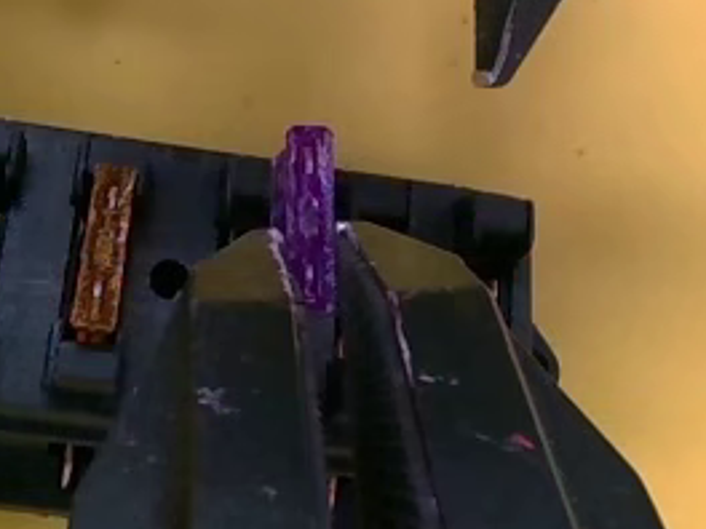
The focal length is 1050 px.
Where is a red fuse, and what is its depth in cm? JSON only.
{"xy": [97, 300], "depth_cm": 12.7}
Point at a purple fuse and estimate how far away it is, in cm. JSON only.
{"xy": [306, 207], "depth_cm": 10.9}
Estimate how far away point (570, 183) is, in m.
0.165
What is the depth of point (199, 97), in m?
0.164
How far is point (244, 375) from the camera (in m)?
0.070
